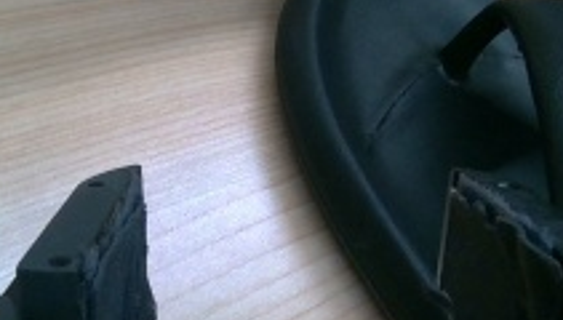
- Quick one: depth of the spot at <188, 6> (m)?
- about 0.197 m
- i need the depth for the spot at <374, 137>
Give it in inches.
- about 7.1 in
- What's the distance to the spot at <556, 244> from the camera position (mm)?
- about 79 mm
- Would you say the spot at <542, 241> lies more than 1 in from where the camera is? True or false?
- true
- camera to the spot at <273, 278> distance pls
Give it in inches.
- about 6.4 in
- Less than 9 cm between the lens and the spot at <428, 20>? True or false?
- false
